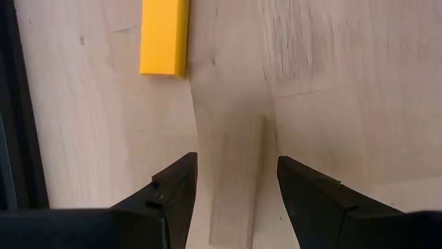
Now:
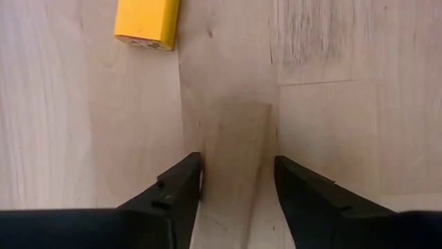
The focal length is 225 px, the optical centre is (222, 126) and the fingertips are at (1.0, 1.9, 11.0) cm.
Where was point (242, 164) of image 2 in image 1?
[245, 164]
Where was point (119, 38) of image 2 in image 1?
[143, 75]
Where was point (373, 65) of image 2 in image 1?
[353, 73]
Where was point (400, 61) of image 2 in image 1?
[376, 67]
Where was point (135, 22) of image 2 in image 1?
[155, 62]
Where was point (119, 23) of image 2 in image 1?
[143, 64]
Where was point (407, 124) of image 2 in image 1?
[389, 121]
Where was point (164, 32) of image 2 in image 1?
[176, 67]
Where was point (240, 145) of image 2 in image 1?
[243, 149]
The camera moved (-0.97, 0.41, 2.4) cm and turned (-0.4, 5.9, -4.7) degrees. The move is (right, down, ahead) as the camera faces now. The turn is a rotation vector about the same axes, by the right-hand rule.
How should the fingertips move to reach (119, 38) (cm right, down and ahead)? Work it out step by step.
Match in image 1: (143, 75)
Lens distortion: small
Without the rotation = (143, 75) rotated by (0.4, -5.9, 4.7) degrees = (121, 64)
Disparity in y = 64 − 38 = 26 px
Pixels from centre = 64 − 126 = -62 px
Depth = (focal length × move down − pixels from centre × move ahead) / disparity = (225 × 0.41 − (-62) × 2.4) / 26 = (92.25 − (-148.8)) / 26 = 241.05 / 26 = 9.3 cm
Right of the camera = (x − centre x) × depth / focal length = (119 − 222) × 9.3 / 225 = -4.3 cm
Down from the camera = (y − centre y) × depth / focal length = (38 − 126) × 9.3 / 225 = -3.6 cm
From the fingertips = (right, down, depth) − fingertips = (-4.3, -3.6, 9.3) − (1.0, 1.9, 11.0) = (-5.3, -5.5, -1.7) cm
Between the fingers? no
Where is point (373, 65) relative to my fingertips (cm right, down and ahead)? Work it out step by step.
Match in image 1: (353, 73)
Lens distortion: small
Without the rotation = (353, 73) rotated by (0.4, -5.9, 4.7) degrees = (327, 84)
Disparity in x = 327 − 373 = -46 px
Pixels from centre = 327 − 222 = 105 px
Depth = (focal length × move right − pixels from centre × move ahead) / disparity = (225 × (-0.97) − 105 × 2.4) / (-46) = (-218.25 − 252) / (-46) = -470.25 / (-46) = 10.2 cm
Right of the camera = (x − centre x) × depth / focal length = (373 − 222) × 10.2 / 225 = 6.8 cm
Down from the camera = (y − centre y) × depth / focal length = (65 − 126) × 10.2 / 225 = -2.8 cm
From the fingertips = (right, down, depth) − fingertips = (6.8, -2.8, 10.2) − (1.0, 1.9, 11.0) = (5.8, -4.7, -0.8) cm
Between the fingers? no
